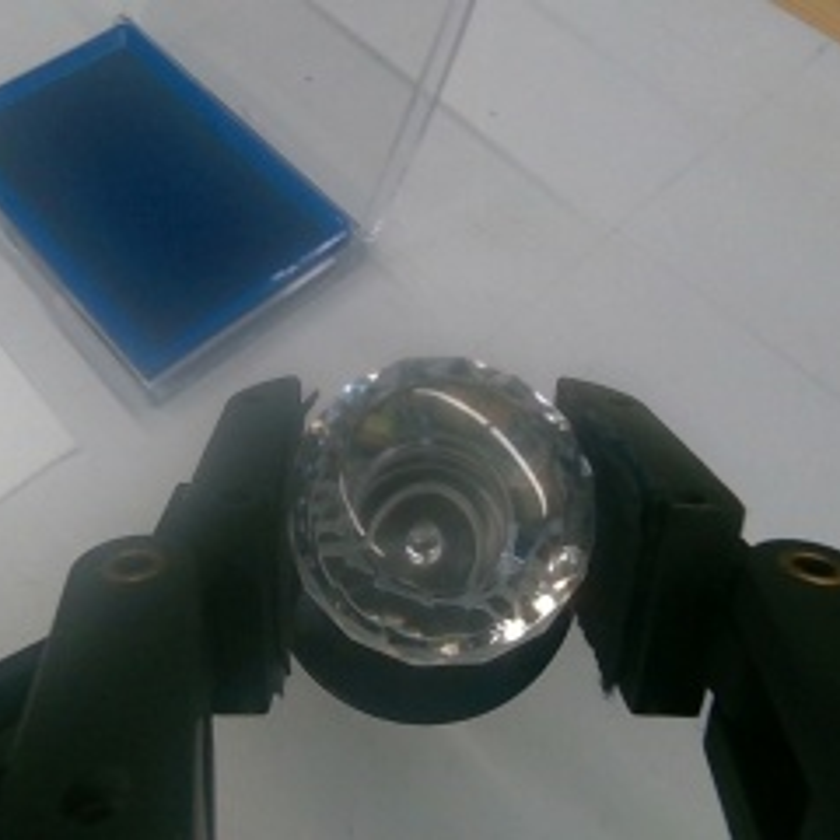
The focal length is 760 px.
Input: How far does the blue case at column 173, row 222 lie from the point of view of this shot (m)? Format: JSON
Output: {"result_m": 0.249}
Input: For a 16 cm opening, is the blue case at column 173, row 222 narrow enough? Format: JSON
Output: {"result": true}
